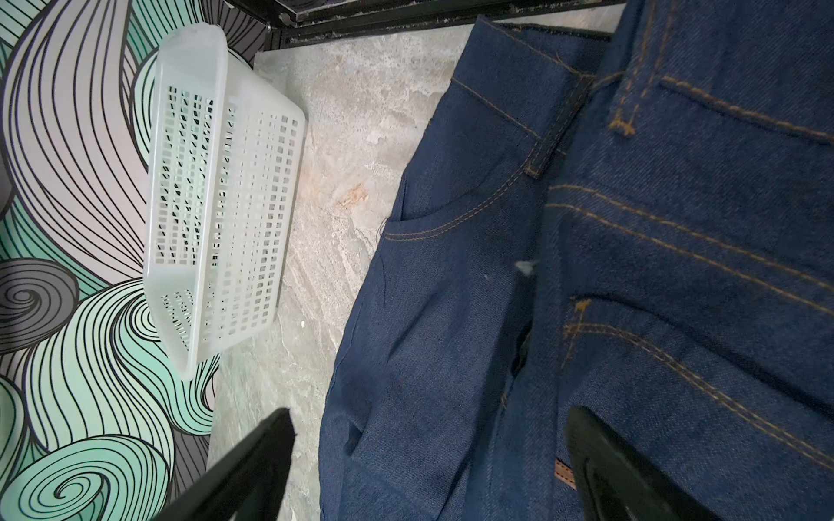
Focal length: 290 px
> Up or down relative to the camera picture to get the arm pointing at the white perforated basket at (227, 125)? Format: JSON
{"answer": "up"}
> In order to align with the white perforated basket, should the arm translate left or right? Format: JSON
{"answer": "left"}
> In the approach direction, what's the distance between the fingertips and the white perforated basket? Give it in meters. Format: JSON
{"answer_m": 0.233}
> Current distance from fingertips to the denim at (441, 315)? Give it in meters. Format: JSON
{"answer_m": 0.141}
